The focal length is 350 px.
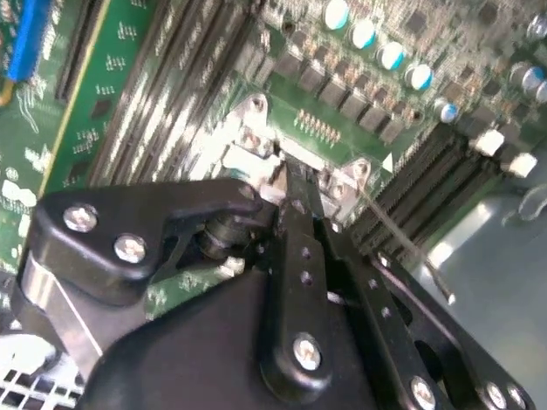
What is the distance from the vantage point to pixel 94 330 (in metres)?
0.061

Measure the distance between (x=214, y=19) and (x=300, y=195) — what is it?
0.073 m

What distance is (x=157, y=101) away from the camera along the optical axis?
0.142 meters

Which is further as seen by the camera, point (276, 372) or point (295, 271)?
point (295, 271)

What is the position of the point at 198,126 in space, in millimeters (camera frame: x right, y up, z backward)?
(-32, 34, -149)

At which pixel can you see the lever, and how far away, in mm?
(397, 235), 179 mm

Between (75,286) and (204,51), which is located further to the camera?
(204,51)

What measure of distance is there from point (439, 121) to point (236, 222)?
0.103 meters

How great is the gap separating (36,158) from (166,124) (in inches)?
2.57

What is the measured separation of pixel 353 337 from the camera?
3.21 inches

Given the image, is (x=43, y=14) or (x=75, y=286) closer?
(x=75, y=286)

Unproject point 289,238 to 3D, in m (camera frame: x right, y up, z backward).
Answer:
(0.004, -0.009, -0.093)

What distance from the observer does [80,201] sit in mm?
73

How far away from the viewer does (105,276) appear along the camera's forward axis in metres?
0.064

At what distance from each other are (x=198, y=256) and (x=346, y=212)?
0.090m

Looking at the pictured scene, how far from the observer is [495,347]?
13.7cm

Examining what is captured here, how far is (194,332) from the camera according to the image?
0.204 feet

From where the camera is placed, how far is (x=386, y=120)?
0.482 feet
